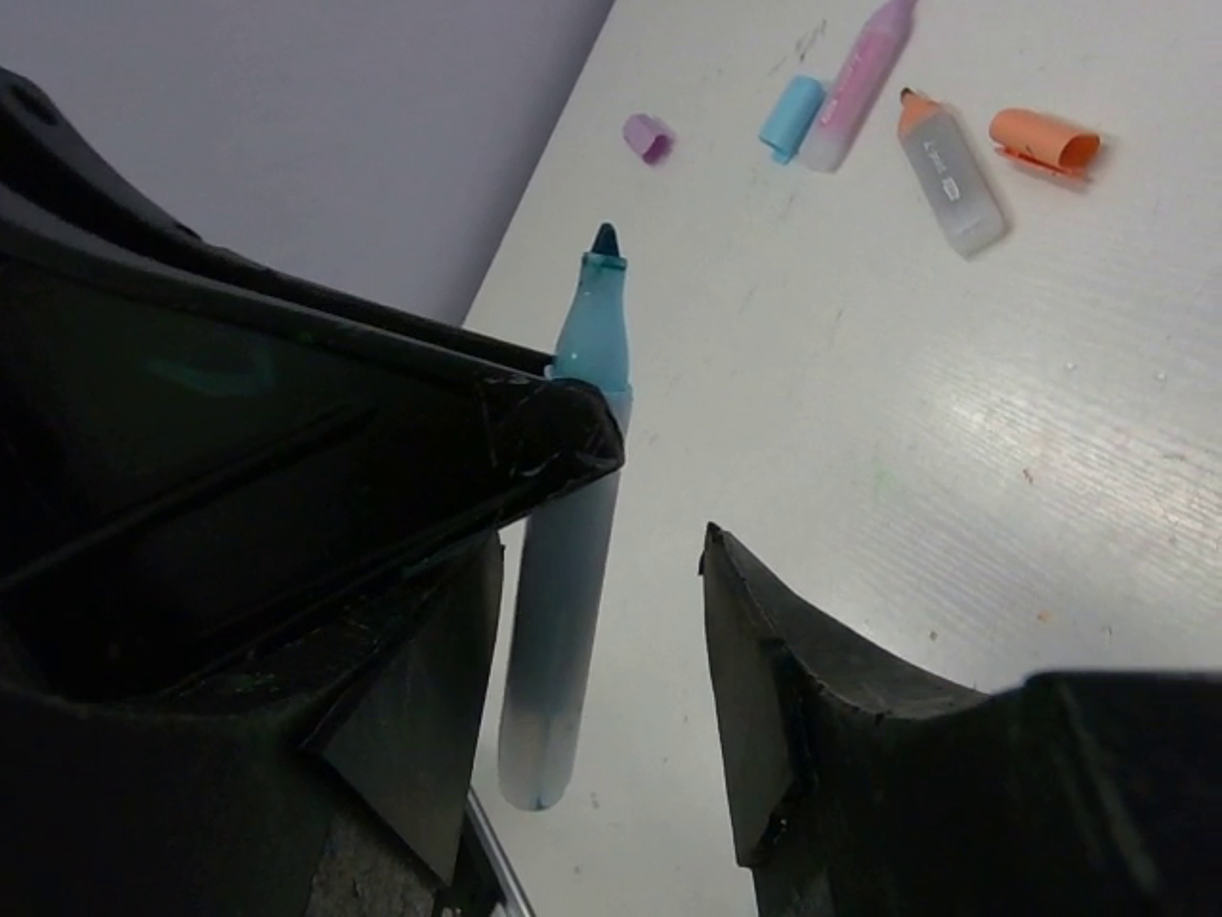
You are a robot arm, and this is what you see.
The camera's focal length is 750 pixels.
Seen from the camera, the lilac pen cap at pixel (646, 134) lies at a depth of 51.5 cm.
Along the camera's viewing axis, the orange cap at pixel (1033, 138) is 30.9 cm out.
The longest side of the orange cap at pixel (1033, 138) is approximately 4.3 cm.
Between the pink pen at pixel (881, 42) and the light blue pen at pixel (566, 543), the one more in the foreground is the light blue pen.
